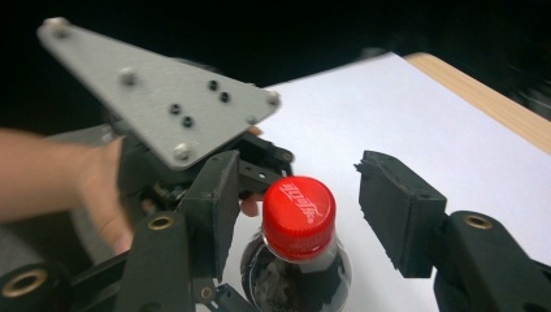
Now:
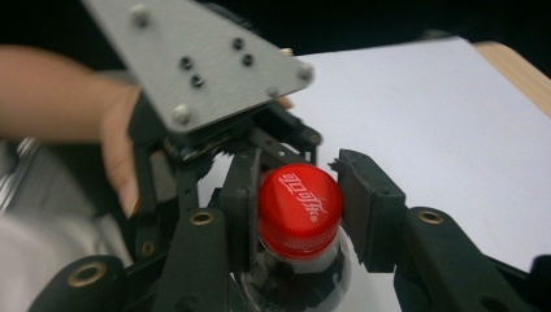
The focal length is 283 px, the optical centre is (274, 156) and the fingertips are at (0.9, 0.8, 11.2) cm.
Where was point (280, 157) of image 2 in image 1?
[261, 180]
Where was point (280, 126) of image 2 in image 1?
[254, 152]
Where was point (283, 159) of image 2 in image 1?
[264, 180]
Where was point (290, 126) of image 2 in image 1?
[263, 150]
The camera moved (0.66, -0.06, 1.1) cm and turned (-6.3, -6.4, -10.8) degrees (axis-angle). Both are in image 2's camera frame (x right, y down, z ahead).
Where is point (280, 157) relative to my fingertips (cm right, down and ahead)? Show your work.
Match in image 1: (261, 180)
Lens distortion: small
Without the rotation = (261, 180) rotated by (6.3, 6.4, 10.8) degrees = (291, 149)
Parallax in x = 291 − 280 = 11 px
Pixels from centre = 291 − 274 = 17 px
Depth = (focal length × move right − pixels from centre × move ahead) / parallax = (283 × 0.66 − 17 × 1.1) / 11 = (186.78 − 18.7) / 11 = 168.08 / 11 = 15.3 cm
Right of the camera = (x − centre x) × depth / focal length = (280 − 274) × 15.3 / 283 = 0.3 cm
Down from the camera = (y − centre y) × depth / focal length = (157 − 156) × 15.3 / 283 = 0.1 cm
Offset = (right, down, depth) − fingertips = (0.3, 0.1, 15.3) − (0.9, 0.8, 11.2) = (-0.6, -0.7, 4.1) cm
Would closing now pinch that exact spot? no
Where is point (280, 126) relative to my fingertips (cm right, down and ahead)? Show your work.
Match in image 1: (254, 152)
Lens distortion: small
Without the rotation = (254, 152) rotated by (6.3, 6.4, 10.8) degrees = (290, 120)
Parallax in x = 290 − 280 = 10 px
Pixels from centre = 290 − 274 = 16 px
Depth = (focal length × move right − pixels from centre × move ahead) / parallax = (283 × 0.66 − 16 × 1.1) / 10 = (186.78 − 17.6) / 10 = 169.18 / 10 = 16.9 cm
Right of the camera = (x − centre x) × depth / focal length = (280 − 274) × 16.9 / 283 = 0.4 cm
Down from the camera = (y − centre y) × depth / focal length = (126 − 156) × 16.9 / 283 = -1.8 cm
Offset = (right, down, depth) − fingertips = (0.4, -1.8, 16.9) − (0.9, 0.8, 11.2) = (-0.5, -2.6, 5.7) cm
Would closing now pinch that exact spot? no
